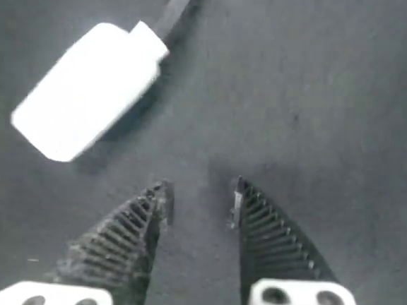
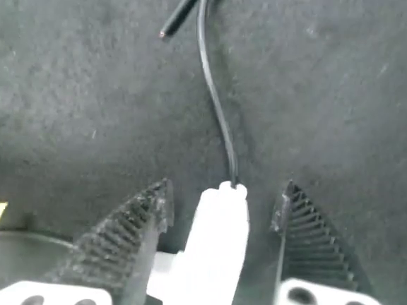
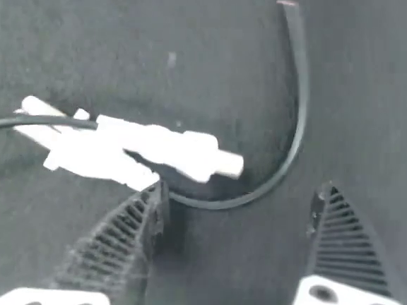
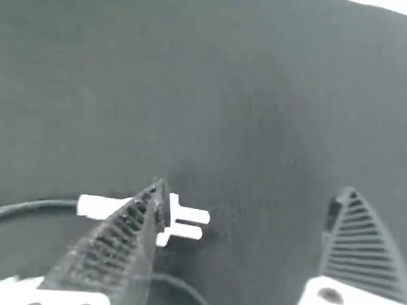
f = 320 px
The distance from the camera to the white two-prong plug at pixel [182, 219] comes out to 0.173 meters.
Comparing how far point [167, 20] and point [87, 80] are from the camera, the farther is point [167, 20].
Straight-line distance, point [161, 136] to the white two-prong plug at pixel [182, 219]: 0.047 meters.
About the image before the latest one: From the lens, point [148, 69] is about 0.151 meters away.
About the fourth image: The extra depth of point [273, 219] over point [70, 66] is 0.026 meters.
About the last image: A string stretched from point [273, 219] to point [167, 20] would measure 0.138 meters.
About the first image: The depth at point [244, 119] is 0.141 meters.
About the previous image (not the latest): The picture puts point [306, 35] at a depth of 0.164 meters.
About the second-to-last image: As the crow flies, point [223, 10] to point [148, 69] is 0.048 meters.
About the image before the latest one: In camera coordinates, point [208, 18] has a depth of 0.156 meters.
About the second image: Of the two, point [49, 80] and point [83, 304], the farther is point [49, 80].
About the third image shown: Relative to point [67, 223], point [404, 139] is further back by 0.032 meters.
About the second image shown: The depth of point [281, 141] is 0.139 meters.
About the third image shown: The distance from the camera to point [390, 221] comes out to 0.175 meters.
